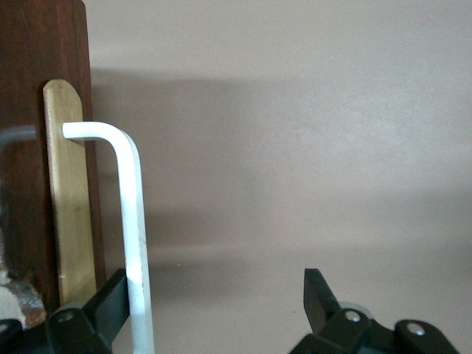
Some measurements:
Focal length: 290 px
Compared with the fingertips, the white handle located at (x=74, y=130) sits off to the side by 7.0 centimetres left.
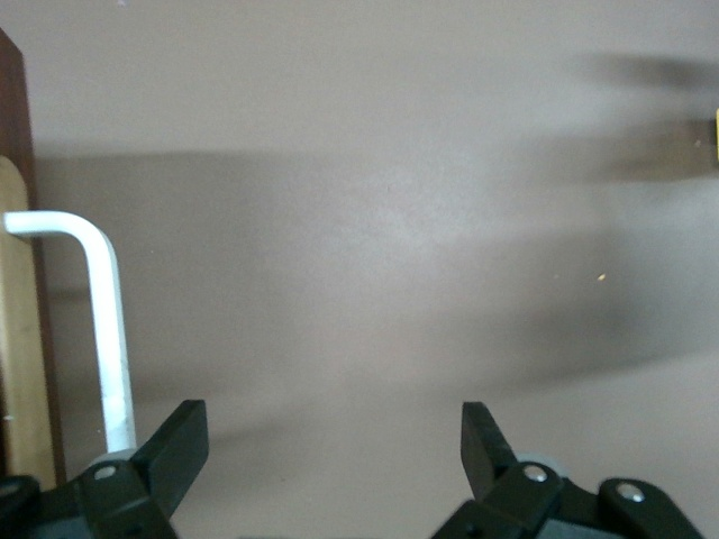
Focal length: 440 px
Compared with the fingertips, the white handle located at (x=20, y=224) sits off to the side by 10.8 centimetres left.
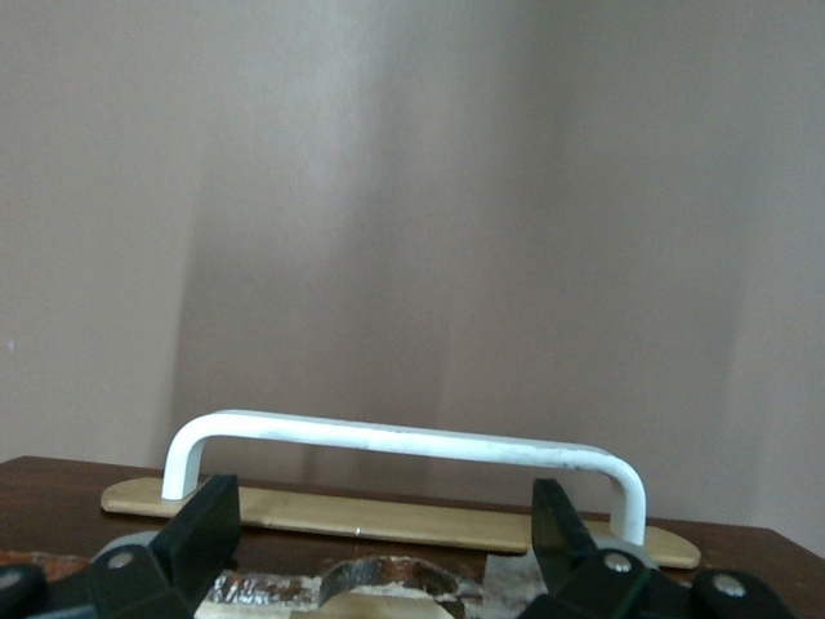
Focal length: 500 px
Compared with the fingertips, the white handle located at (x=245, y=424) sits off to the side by 4.9 centimetres left.
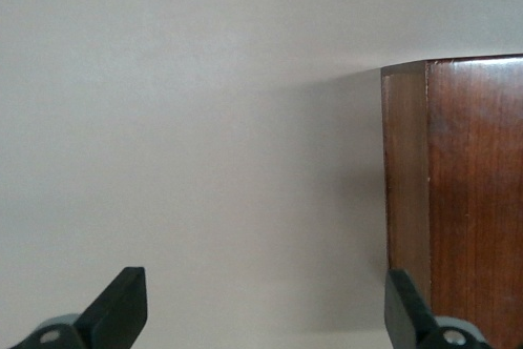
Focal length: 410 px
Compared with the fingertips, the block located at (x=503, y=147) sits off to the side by 21.4 centimetres right.
